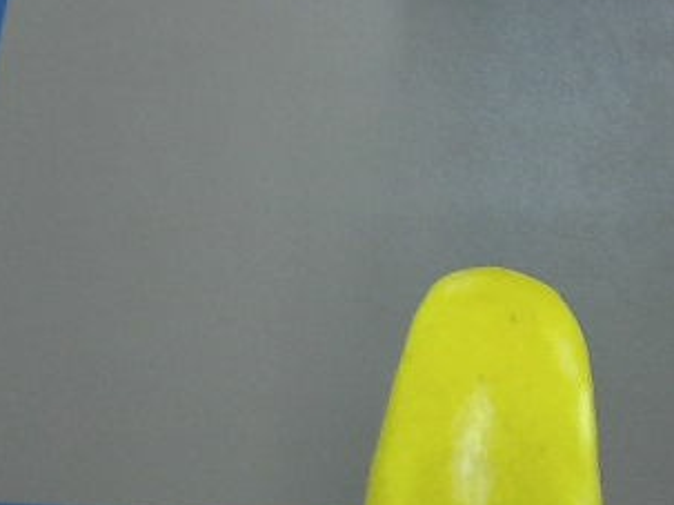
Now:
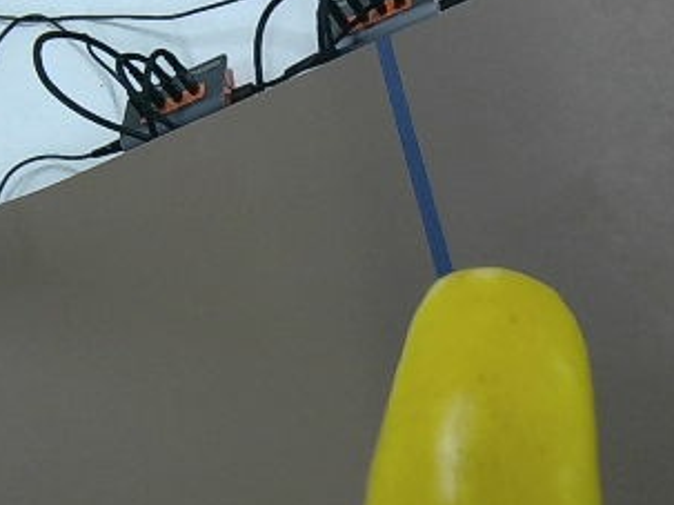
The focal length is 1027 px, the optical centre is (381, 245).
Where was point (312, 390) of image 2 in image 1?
out of view
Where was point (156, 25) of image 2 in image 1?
out of view
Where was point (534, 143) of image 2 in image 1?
out of view
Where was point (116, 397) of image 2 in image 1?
out of view
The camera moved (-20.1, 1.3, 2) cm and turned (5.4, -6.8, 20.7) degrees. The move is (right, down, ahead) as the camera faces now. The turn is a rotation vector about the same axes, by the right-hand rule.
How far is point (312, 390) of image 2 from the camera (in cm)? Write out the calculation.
Same point in image 1: out of view, so can't triangulate
Depth ≈ 58.9 cm
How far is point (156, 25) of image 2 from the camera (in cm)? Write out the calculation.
Same point in image 1: out of view, so can't triangulate
Depth ≈ 86.1 cm
